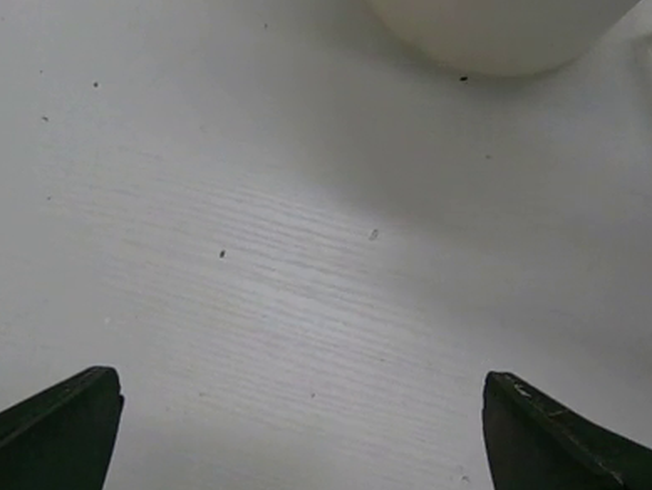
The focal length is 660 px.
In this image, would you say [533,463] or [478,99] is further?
[478,99]

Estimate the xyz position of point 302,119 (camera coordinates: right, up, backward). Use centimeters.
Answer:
(-1.2, 6.2, -33.6)

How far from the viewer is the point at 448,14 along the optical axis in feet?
1.040

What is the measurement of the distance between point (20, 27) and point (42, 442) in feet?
0.919

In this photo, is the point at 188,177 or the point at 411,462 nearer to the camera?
the point at 411,462

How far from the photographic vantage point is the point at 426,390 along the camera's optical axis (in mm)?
307

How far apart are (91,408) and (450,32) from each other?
0.262m

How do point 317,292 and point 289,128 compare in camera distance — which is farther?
point 289,128

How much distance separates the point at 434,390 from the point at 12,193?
0.217m

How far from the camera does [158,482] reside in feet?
0.914

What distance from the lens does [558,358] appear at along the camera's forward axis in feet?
1.051

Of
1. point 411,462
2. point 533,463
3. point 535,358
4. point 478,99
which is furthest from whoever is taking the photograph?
point 478,99

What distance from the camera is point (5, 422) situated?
106mm

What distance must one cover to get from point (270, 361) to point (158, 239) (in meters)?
0.078

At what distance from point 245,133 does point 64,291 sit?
0.114 m

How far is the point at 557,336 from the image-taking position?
32.3 centimetres

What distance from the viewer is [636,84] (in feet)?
1.215

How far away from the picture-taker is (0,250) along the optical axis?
29.8 centimetres

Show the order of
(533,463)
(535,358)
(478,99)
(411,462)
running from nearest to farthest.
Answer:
1. (533,463)
2. (411,462)
3. (535,358)
4. (478,99)

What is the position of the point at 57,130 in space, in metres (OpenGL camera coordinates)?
(-0.128, 0.054, -0.317)

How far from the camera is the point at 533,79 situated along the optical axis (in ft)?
1.187

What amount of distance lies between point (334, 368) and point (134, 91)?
0.165 meters

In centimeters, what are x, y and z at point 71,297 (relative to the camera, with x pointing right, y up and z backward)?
(-11.6, -2.4, -29.6)
